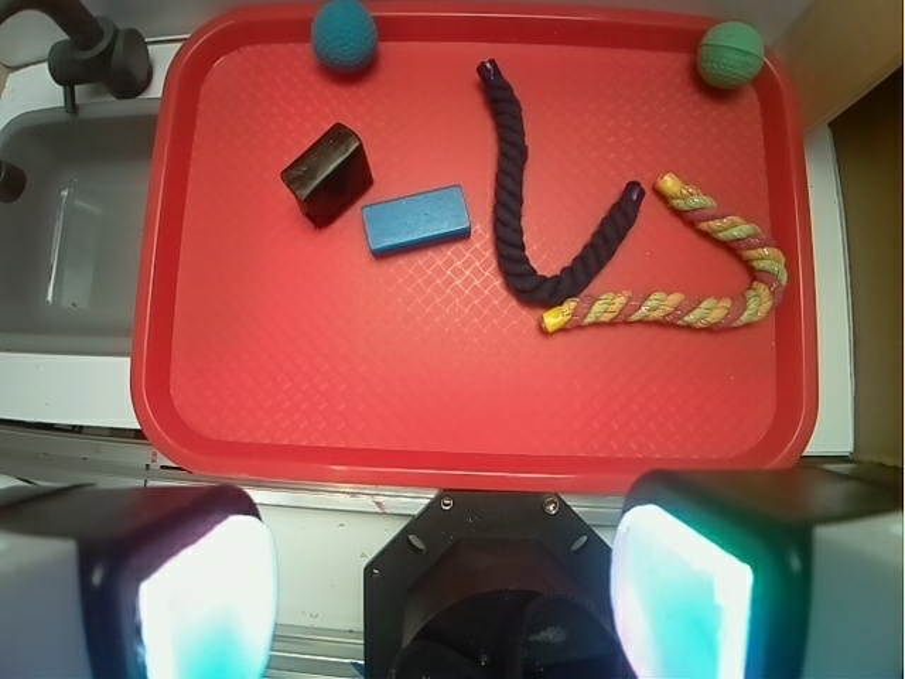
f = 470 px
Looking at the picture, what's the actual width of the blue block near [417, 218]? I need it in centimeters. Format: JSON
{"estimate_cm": 3.2}
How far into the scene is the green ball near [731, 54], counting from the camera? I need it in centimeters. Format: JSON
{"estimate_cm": 26.8}
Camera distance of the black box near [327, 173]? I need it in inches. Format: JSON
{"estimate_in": 10.3}
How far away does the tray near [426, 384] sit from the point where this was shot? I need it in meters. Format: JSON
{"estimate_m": 0.287}
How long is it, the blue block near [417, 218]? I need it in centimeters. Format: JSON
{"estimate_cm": 6.3}
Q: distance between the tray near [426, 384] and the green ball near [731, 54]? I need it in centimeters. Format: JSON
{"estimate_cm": 28.0}
